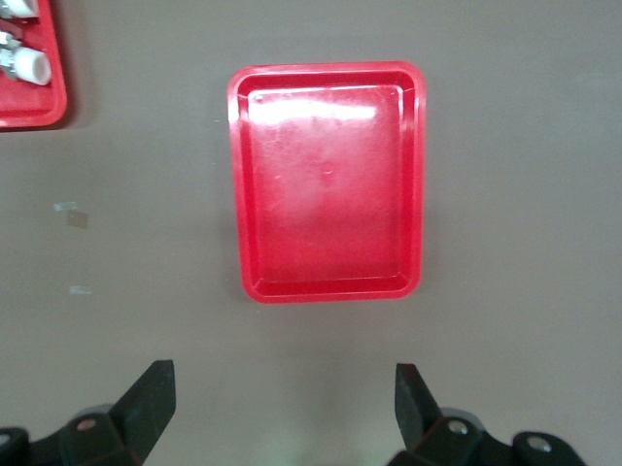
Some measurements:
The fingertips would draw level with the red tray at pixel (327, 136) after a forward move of 393 mm.
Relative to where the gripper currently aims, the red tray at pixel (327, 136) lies 34 mm right and 155 mm up.
